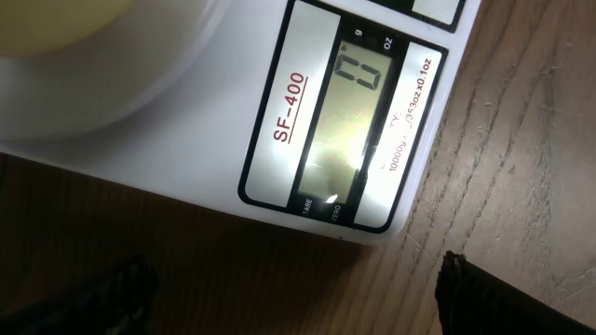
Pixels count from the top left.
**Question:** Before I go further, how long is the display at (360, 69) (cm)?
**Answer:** 5.2 centimetres

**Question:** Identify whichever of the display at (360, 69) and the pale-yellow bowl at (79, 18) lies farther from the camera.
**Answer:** The display

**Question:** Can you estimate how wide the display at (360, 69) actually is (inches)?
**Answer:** 0.7 inches

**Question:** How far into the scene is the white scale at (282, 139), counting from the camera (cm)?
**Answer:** 9.9 centimetres

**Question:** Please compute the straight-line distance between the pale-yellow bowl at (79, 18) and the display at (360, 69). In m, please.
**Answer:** 0.081 metres

